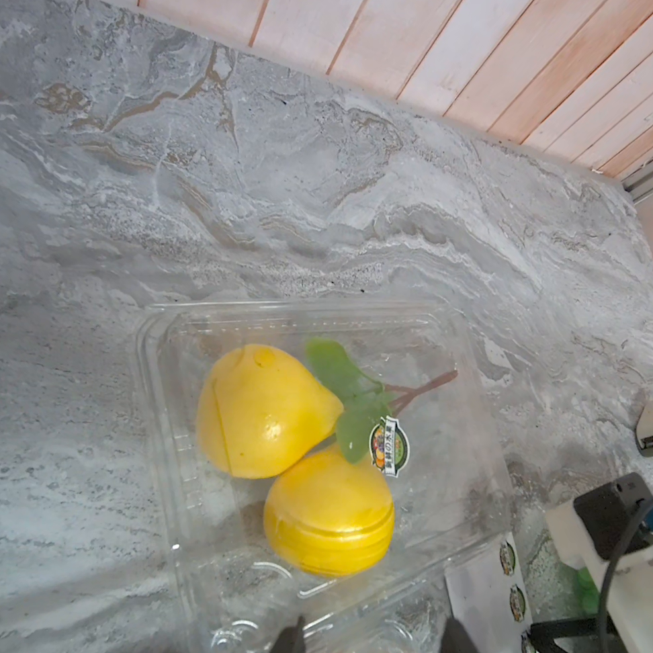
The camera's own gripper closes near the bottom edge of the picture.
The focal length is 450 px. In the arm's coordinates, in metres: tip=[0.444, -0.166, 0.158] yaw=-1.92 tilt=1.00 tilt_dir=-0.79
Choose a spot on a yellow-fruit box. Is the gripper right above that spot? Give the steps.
Yellow-fruit box: at (435, 389)
Going straight down, the gripper lands at: (199, 613)
Gap right in the picture ≈ 0.145 m
Gap up in the picture ≈ 0.133 m
Picture right, in the arm's axes = (cos(yaw), sin(yaw)) = (cos(-1.92), sin(-1.92)) = (-0.342, -0.940)
Picture up, in the arm's axes = (-sin(yaw), cos(yaw)) = (0.940, -0.342)
Move = gap right · picture right + gap up · picture up = 0.145 · (-0.342, -0.940) + 0.133 · (0.940, -0.342) = (0.075, -0.182) m
New position = tip + move = (0.444, -0.166) + (0.075, -0.182) = (0.519, -0.348) m
Distance to move = √(0.075² + (-0.182)²) = 0.197 m
Lined up (within 0.02 m)? 0.197 ≥ 0.02, so no
